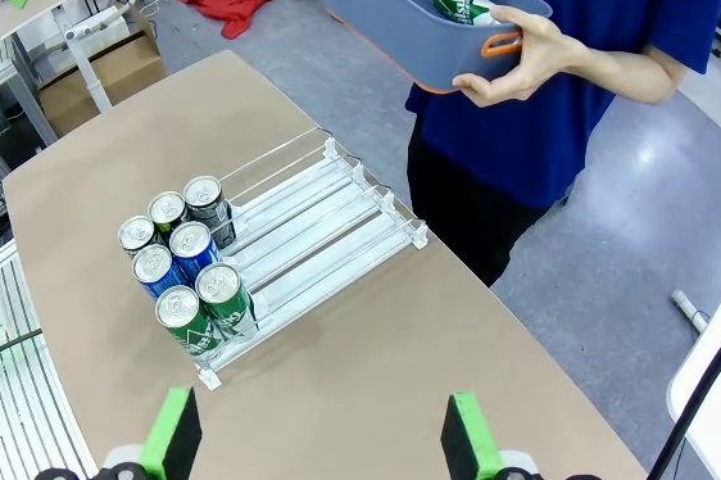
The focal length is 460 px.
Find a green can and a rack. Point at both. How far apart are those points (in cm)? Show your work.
Green can: at (227, 300), depth ≈ 50.2 cm
Rack: at (316, 220), depth ≈ 70.6 cm
Gap across the image ≈ 14.9 cm
Depth gap = 70.6 − 50.2 = 20.4 cm
Distance = √(gap across the image² + depth gap²) = √(14.9² + 20.4²) = 25.3 cm
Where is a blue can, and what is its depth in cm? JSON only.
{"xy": [155, 268], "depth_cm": 52.3}
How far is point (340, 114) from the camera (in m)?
2.087
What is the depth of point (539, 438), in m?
0.523
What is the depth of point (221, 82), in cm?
90.3
